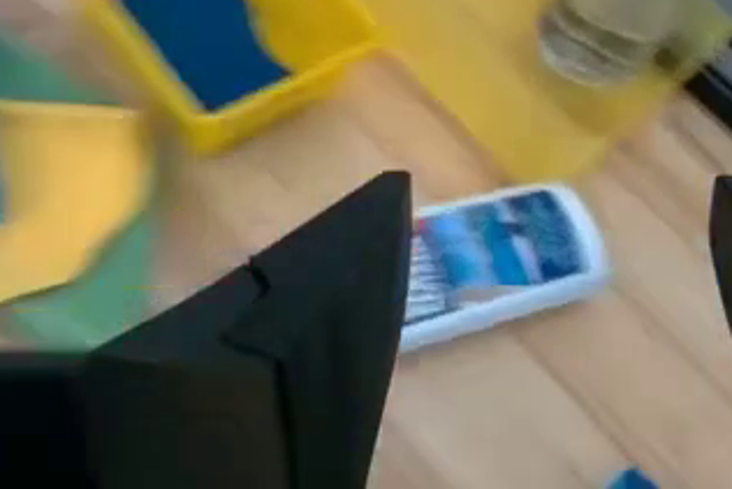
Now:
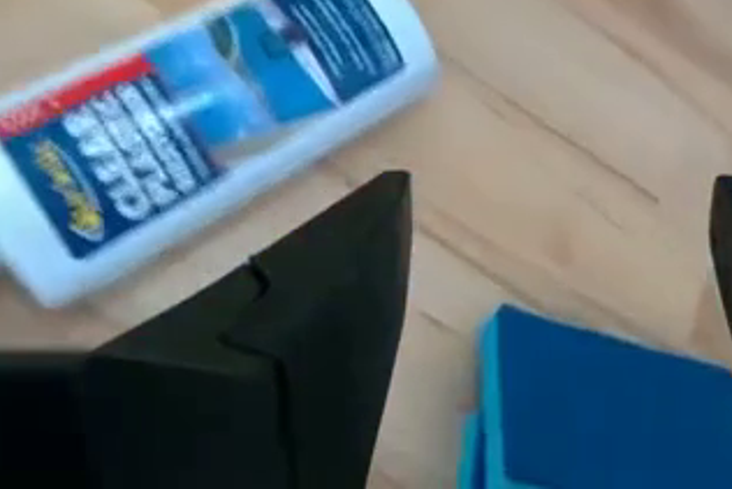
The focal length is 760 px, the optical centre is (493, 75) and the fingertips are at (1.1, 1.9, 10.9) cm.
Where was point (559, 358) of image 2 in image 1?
out of view
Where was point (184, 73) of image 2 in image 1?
[448, 236]
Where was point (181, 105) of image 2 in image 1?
[445, 255]
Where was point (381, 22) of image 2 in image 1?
[575, 232]
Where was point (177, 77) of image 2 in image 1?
[443, 238]
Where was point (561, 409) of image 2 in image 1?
out of view
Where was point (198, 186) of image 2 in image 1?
[441, 311]
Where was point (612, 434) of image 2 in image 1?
out of view
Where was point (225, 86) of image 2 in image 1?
[471, 251]
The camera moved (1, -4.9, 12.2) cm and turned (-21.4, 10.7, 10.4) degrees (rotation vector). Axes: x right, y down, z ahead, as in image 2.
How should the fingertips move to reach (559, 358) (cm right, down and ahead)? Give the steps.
Same point in image 1: out of view, so can't triangulate
Depth ~ 26.8 cm
Right of the camera = (x - centre x) * depth / focal length = (559 - 493) * 26.8 / 760 = 2.3 cm
Down from the camera = (y - centre y) * depth / focal length = (358 - 75) * 26.8 / 760 = 10.0 cm
Offset = (right, down, depth) - fingertips = (2.3, 10.0, 26.8) - (1.1, 1.9, 10.9) = (1.2, 8.1, 15.9) cm
If I closed now, would that point be between the fingertips? no
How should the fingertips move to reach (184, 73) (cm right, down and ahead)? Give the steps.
Same point in image 1: (448, 236)
Lens distortion: small
With the camera's turn undone = (448, 236) rotated by (21.4, -10.7, -10.4) degrees = (307, -31)
Shift in x = 307 - 184 = 123 px
Pixels from centre = 307 - 493 = -186 px
Depth = (focal length * move right - pixels from centre * move ahead) / shift = (760 * 1 - (-186) * 12.2) / 123 = (760 - (-2269.2)) / 123 = 3029.2 / 123 = 24.6 cm
Right of the camera = (x - centre x) * depth / focal length = (184 - 493) * 24.6 / 760 = -10.0 cm
Down from the camera = (y - centre y) * depth / focal length = (73 - 75) * 24.6 / 760 = -0.1 cm
Offset = (right, down, depth) - fingertips = (-10.0, -0.1, 24.6) - (1.1, 1.9, 10.9) = (-11.1, -2.0, 13.7) cm
If I closed now, would that point be between the fingertips? no
